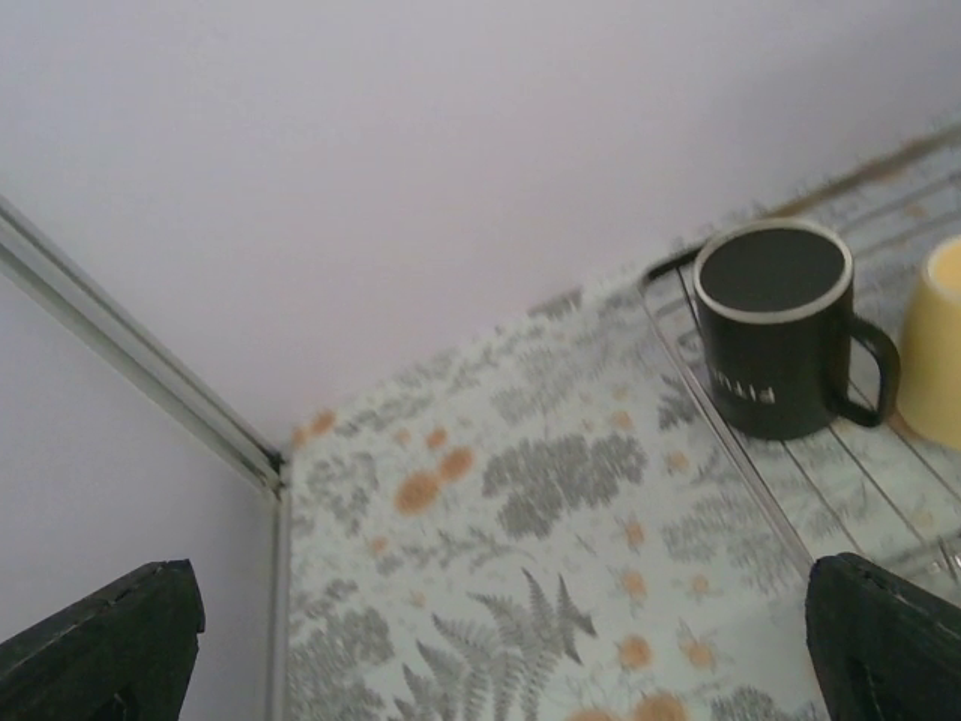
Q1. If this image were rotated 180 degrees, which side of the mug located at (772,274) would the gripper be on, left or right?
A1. right

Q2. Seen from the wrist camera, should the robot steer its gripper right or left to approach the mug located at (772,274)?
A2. right

